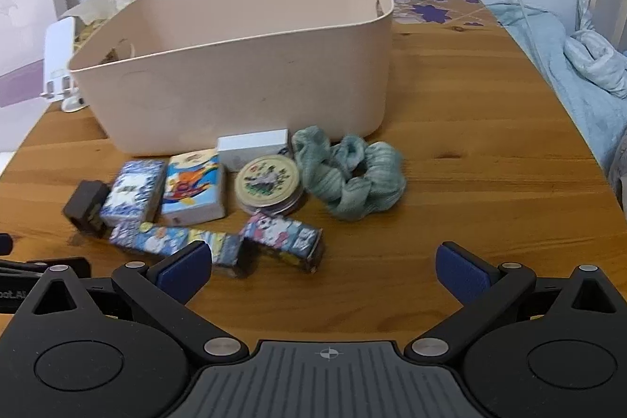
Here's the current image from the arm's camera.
Query: Does the green scrunchie span more than 0.2 m in width? Write 1 for yes and 0 for no.
Result: 0
Query: The round tin @ (267, 184) needs to end up where the white box @ (238, 149) is; how far left/right, up/down and forward/back should it go by the camera's axes?
Result: Left: 0.027 m, then up: 0.027 m, then forward: 0.018 m
